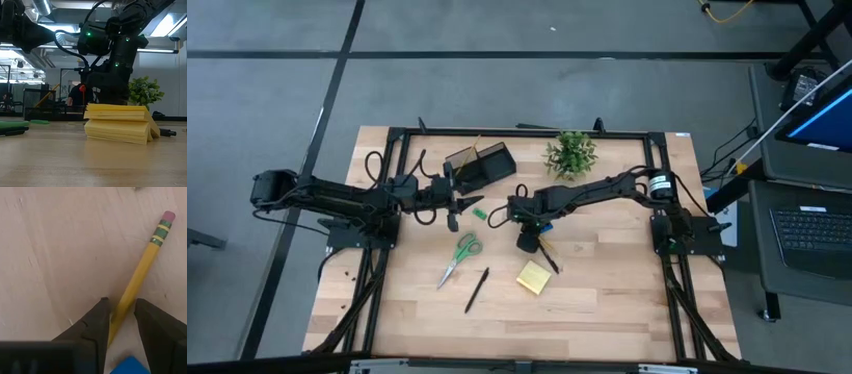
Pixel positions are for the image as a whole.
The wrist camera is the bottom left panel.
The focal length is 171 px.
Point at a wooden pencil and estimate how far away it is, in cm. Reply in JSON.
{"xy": [143, 265], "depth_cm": 8.9}
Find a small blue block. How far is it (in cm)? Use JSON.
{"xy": [124, 366], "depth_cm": 9.9}
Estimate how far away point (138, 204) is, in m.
0.08
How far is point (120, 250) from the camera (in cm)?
8.8
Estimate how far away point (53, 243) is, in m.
0.09
